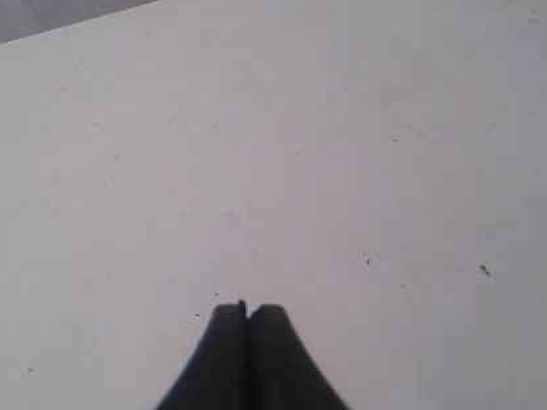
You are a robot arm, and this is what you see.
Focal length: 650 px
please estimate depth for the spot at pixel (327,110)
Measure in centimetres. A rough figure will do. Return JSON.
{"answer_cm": 44}

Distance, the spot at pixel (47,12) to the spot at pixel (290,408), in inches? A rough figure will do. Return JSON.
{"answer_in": 30}

